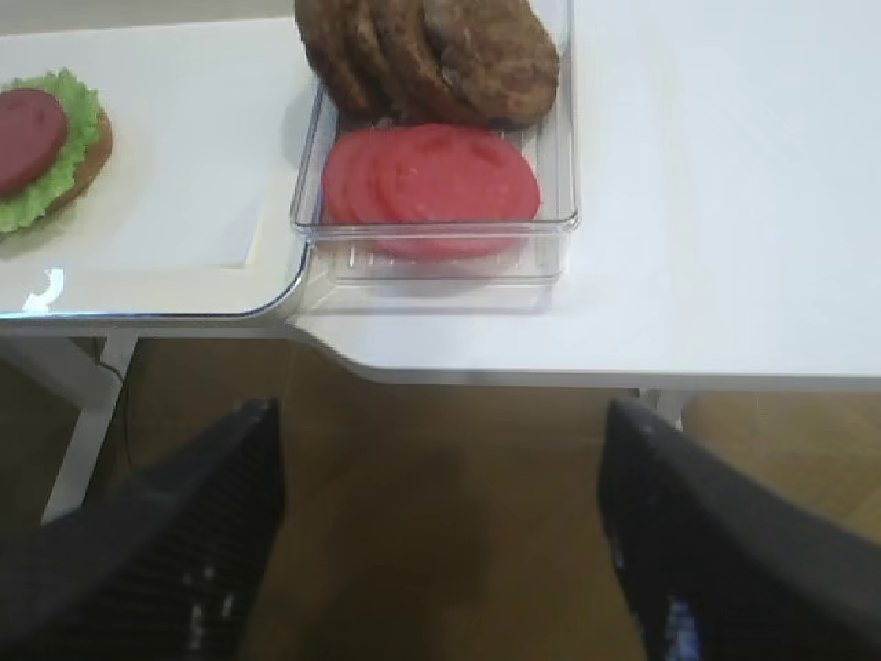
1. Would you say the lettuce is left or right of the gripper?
Left
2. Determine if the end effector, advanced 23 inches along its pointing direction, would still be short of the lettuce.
No
